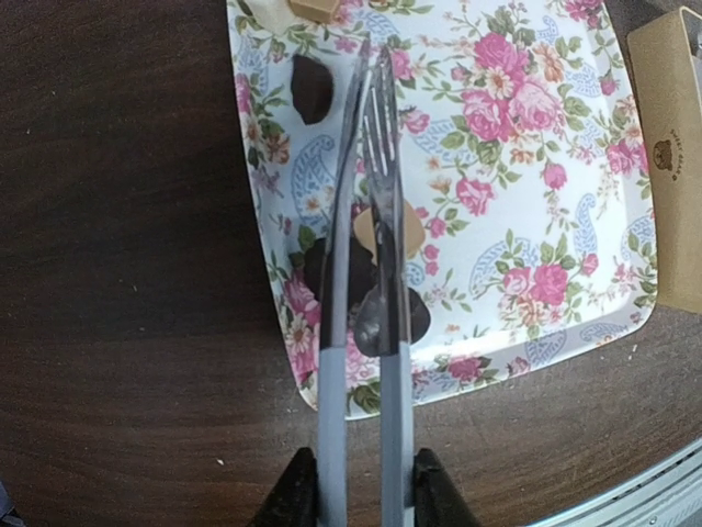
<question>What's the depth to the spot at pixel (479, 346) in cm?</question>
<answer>17.8 cm</answer>
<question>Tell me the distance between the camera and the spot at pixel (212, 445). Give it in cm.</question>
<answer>17.1 cm</answer>
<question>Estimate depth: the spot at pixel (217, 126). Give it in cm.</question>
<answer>15.3 cm</answer>
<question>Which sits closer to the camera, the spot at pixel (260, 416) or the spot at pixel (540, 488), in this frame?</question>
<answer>the spot at pixel (260, 416)</answer>
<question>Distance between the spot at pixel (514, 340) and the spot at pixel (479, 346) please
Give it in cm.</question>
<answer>2.1 cm</answer>
